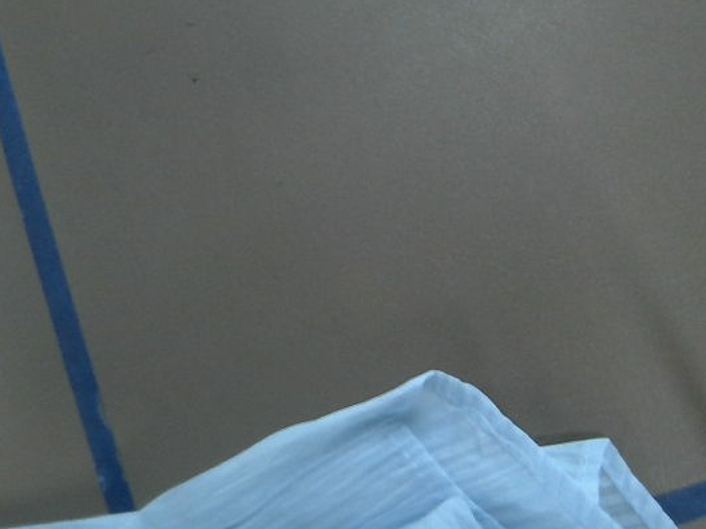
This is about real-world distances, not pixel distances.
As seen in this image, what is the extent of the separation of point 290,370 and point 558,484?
0.088 metres

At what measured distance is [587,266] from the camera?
0.194 metres

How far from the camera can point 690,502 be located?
0.183 meters

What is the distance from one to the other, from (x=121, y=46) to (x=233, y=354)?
0.398 ft

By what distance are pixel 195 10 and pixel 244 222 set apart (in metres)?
0.081

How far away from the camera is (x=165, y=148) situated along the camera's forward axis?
0.219 m

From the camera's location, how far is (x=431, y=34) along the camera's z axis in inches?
8.18

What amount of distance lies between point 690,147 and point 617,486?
0.347 feet

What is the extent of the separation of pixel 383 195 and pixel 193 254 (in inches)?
2.70

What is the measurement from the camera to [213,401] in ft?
0.675

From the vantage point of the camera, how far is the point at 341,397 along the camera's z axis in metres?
0.199

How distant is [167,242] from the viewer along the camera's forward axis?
0.704 ft

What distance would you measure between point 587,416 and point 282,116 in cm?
13.8

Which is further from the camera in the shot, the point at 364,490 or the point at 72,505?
the point at 72,505

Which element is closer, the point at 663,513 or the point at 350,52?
the point at 663,513

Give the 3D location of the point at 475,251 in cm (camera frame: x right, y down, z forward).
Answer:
(3.9, -0.4, 20.0)

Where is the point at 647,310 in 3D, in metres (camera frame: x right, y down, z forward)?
(0.090, 0.014, 0.190)

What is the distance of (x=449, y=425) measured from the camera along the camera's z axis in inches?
7.40

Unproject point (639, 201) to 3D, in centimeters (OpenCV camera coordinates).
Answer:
(8.9, -2.0, 19.4)

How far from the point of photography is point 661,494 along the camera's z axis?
184 millimetres

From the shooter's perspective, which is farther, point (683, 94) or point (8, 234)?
point (8, 234)
